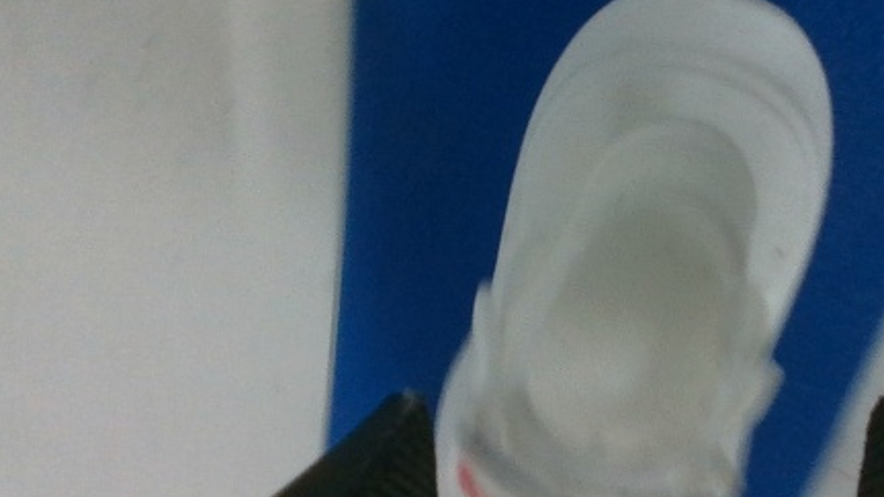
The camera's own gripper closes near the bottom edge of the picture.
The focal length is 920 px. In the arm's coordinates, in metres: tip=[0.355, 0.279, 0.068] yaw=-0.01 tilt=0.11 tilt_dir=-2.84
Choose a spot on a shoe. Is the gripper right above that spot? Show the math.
Shoe: at (637, 363)
Going straight down, the gripper lands at: (649, 318)
Gap right in the image ≈ -0.002 m
Gap up in the image ≈ -0.009 m
Image right, in the arm's axes = (cos(yaw), sin(yaw)) = (cos(-0.01), sin(-0.01)) = (1.000, -0.010)
Image up, in the arm's axes = (-sin(yaw), cos(yaw)) = (0.010, 1.000)
Move = gap right * image right + gap up * image up = -0.002 * (1.000, -0.010) + (-0.009) * (0.010, 1.000) = (-0.002, -0.009) m
Target = tip + move = (0.355, 0.279) + (-0.002, -0.009) = (0.353, 0.270) m
Length of the move = sqrt((-0.002)^2 + (-0.009)^2) = 0.009 m
Lined up (within 0.02 m)? 0.009 < 0.02, so yes
